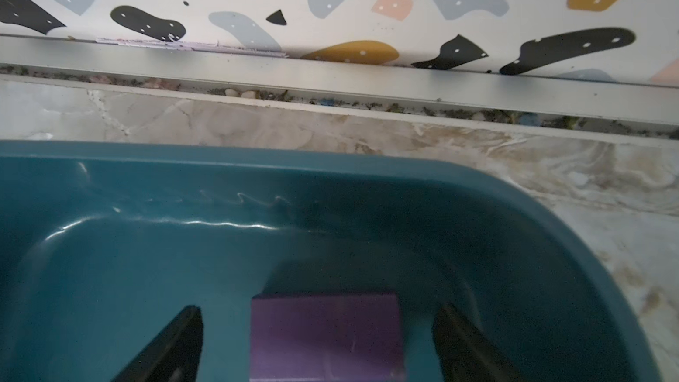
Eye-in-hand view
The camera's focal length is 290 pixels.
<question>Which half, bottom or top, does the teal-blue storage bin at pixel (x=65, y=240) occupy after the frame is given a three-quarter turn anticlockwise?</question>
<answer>Top.</answer>
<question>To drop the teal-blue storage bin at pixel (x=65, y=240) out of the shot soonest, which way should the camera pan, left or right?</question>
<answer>Right.</answer>
